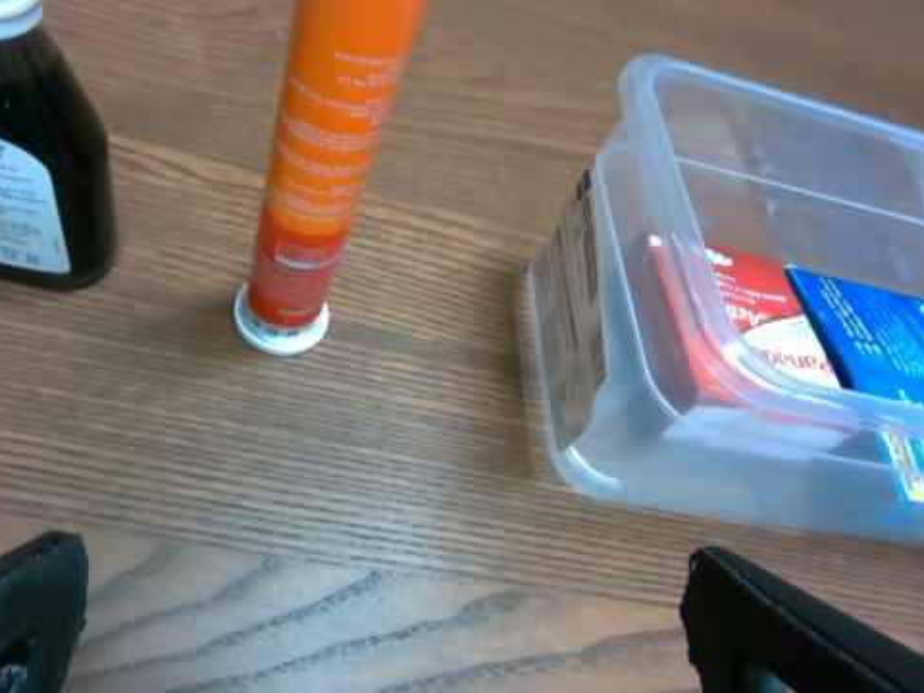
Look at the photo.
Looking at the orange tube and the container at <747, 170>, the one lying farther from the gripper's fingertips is the container.
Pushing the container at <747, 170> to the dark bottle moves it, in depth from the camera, closer
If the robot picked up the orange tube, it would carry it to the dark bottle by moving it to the left in the frame.
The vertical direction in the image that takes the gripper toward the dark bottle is up.
